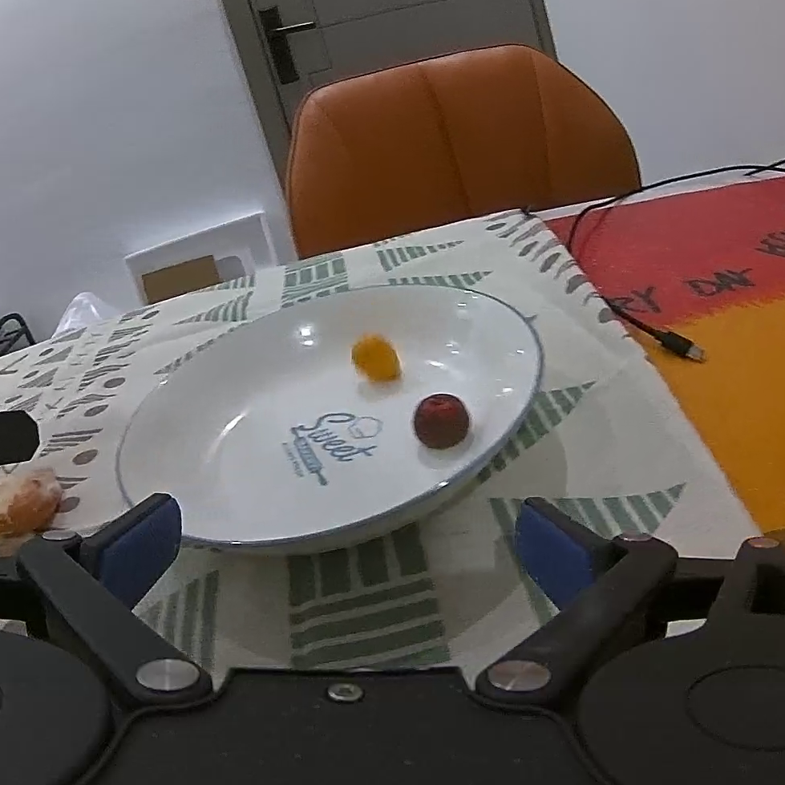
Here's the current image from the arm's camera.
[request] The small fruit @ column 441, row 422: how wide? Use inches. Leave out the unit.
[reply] 1.0
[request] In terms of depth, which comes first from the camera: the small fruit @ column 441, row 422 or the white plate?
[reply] small fruit
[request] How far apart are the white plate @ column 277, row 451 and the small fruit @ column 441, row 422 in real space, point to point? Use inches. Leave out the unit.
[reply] 3.6
